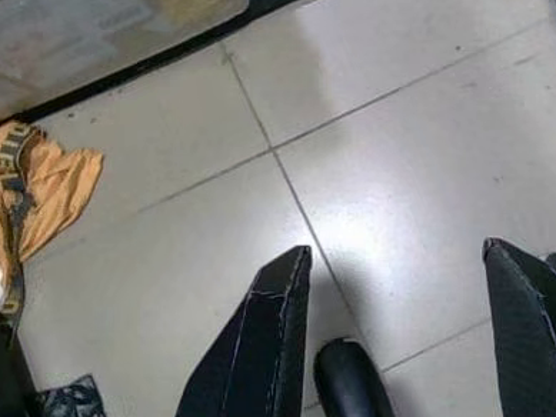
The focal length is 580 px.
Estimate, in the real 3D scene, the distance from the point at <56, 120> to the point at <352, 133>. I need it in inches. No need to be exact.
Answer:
~14 inches
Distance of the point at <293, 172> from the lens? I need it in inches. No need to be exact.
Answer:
The point at <293, 172> sits about 27 inches away.
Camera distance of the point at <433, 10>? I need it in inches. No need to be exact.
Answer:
Maybe 27 inches.
